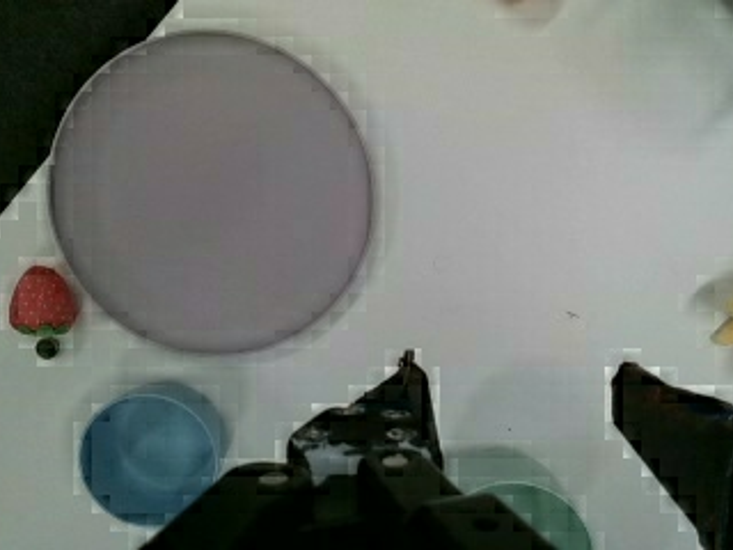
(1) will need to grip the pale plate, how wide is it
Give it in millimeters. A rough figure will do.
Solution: roughly 222 millimeters
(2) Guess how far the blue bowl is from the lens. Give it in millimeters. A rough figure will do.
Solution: roughly 497 millimeters
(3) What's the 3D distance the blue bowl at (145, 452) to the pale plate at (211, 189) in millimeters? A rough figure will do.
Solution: roughly 191 millimeters
